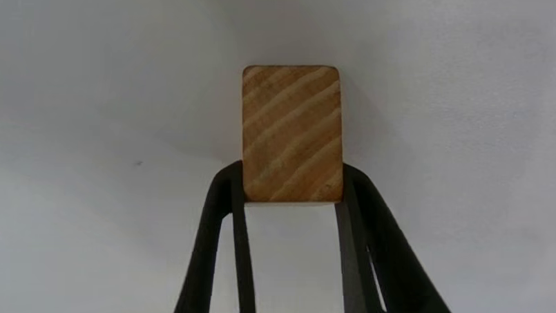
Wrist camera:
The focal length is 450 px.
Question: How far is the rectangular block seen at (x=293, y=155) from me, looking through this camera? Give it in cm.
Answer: ~11 centimeters

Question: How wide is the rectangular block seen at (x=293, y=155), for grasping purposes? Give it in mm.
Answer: ~23 millimeters

